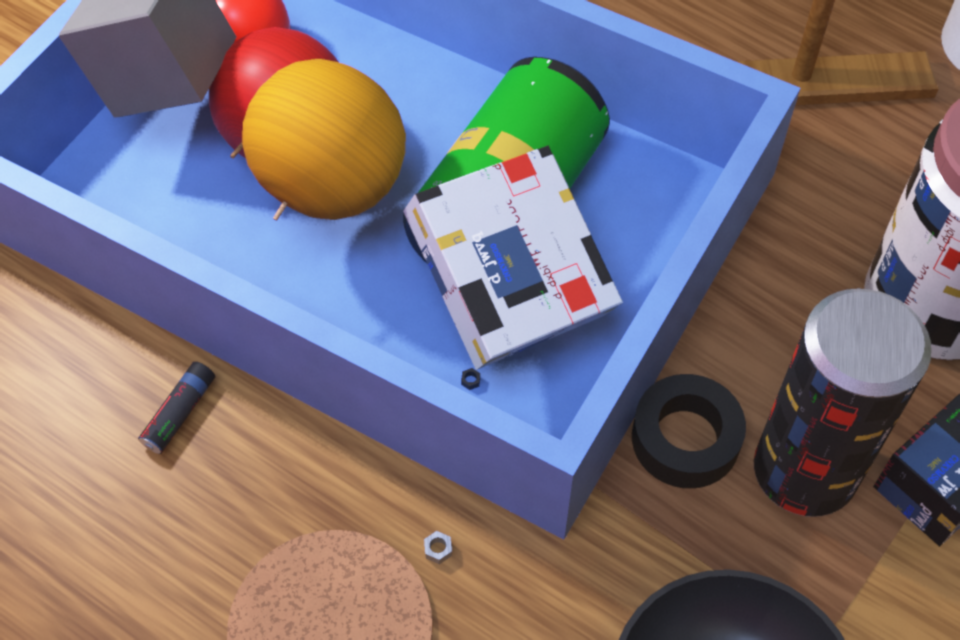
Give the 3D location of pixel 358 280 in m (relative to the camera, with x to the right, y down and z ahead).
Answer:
(-0.067, -0.022, 0.733)

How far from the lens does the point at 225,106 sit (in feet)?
2.365

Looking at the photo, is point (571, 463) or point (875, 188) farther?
point (875, 188)

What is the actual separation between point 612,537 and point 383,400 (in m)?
0.132

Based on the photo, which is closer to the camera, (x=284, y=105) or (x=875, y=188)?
(x=284, y=105)

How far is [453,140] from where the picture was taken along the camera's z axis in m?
0.784

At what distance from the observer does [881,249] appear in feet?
2.283

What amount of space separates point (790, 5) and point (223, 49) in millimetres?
360

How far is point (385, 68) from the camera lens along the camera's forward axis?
0.813 metres

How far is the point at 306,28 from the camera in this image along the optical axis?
831mm

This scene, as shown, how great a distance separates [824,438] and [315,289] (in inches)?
11.34

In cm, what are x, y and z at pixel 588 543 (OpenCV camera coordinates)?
(5.3, 11.0, 65.6)

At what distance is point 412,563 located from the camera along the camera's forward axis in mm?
651

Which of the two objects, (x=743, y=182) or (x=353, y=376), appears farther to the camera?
(x=743, y=182)

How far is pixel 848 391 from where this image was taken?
0.553 m

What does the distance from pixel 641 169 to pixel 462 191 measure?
164 mm

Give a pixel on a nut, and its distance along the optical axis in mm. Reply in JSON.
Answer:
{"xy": [440, 539], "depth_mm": 653}

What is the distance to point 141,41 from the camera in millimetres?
682
